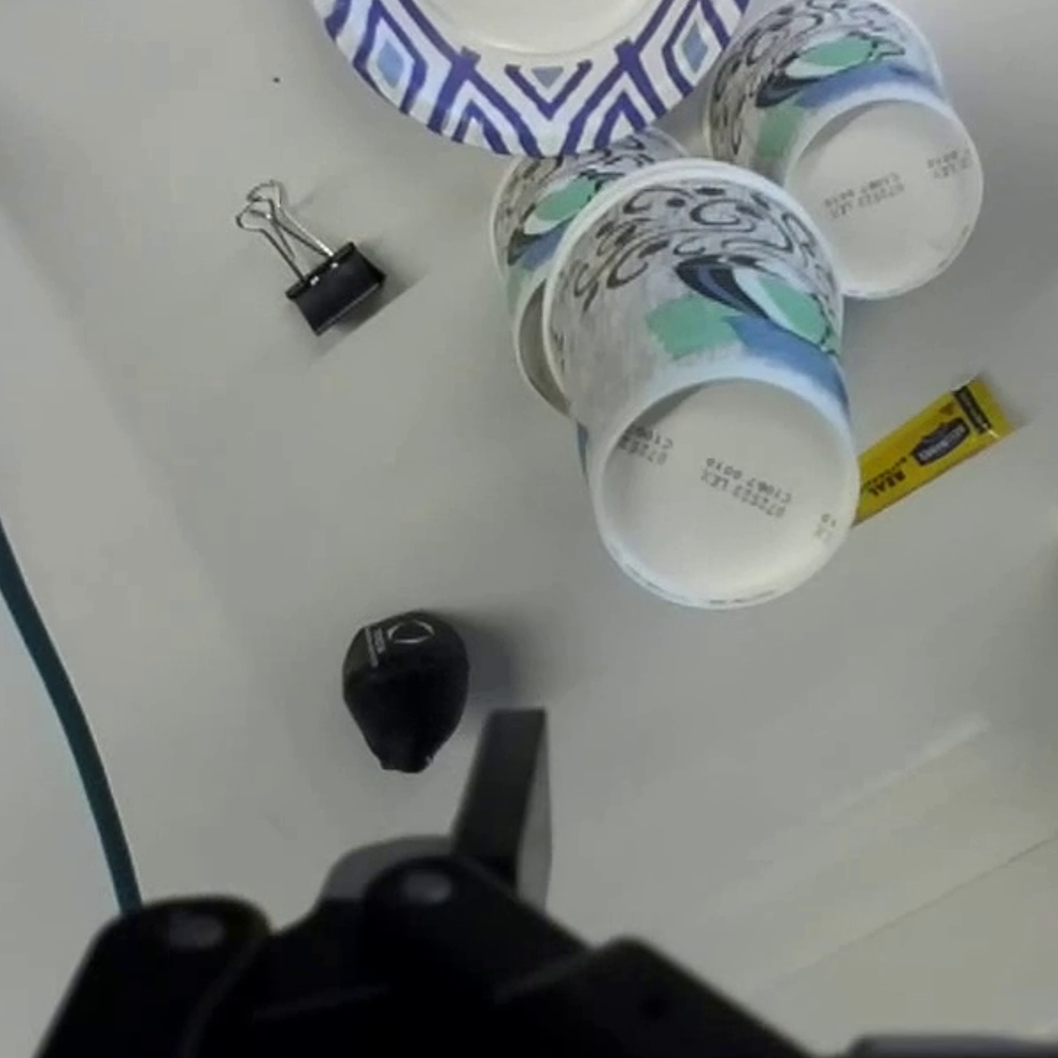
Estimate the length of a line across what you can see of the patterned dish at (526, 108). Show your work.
True size ≈ 12.4 cm
Opposite edges: (344, 53), (719, 53)
Size in pixels = 719 - 344 = 375 px
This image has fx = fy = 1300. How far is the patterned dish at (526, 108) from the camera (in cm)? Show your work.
Depth = focal length * true size / size in pixels = 1300 * 12.4 / 375 = 43.0 cm
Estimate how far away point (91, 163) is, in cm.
47.6
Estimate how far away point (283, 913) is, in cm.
68.5
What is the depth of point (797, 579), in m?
0.330
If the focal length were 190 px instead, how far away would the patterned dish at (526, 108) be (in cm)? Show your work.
Depth = focal length * true size / size in pixels = 190 * 12.4 / 375 = 6.3 cm
